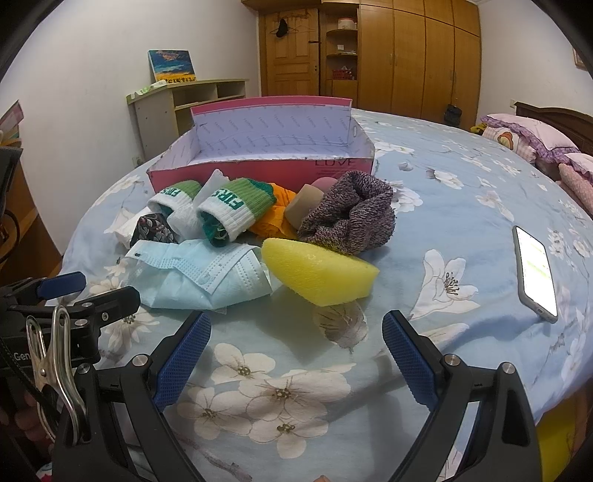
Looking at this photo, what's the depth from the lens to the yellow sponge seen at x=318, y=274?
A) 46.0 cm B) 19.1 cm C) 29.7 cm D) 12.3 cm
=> D
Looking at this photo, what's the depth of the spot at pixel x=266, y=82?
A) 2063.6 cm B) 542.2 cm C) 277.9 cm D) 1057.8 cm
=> C
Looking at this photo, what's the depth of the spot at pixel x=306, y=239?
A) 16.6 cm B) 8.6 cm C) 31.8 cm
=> A
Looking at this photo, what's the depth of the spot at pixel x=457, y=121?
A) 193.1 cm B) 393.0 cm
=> A
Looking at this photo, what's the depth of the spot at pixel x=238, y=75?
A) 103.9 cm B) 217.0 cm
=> B
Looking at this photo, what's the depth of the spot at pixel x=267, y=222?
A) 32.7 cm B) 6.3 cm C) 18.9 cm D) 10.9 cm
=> C
